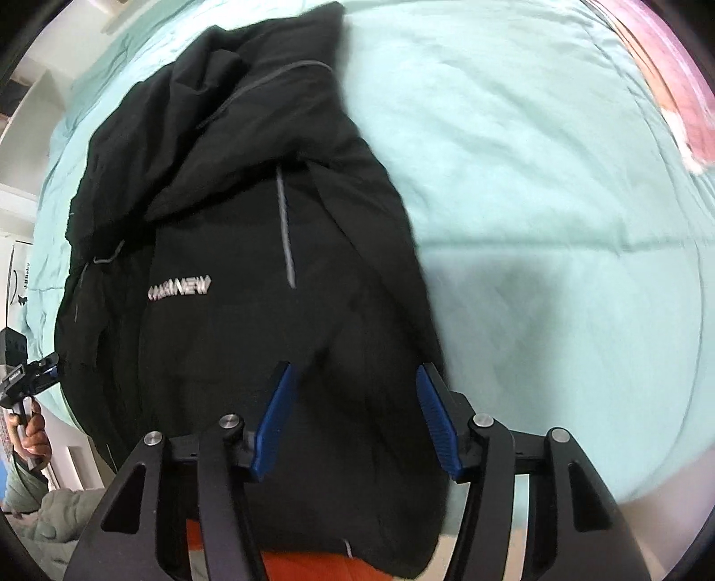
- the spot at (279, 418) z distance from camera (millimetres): 88
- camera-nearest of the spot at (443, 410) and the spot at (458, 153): spot at (443, 410)
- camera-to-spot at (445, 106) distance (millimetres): 165
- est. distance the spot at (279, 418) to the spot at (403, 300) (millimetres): 91
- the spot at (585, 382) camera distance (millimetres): 118
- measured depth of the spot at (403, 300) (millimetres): 150
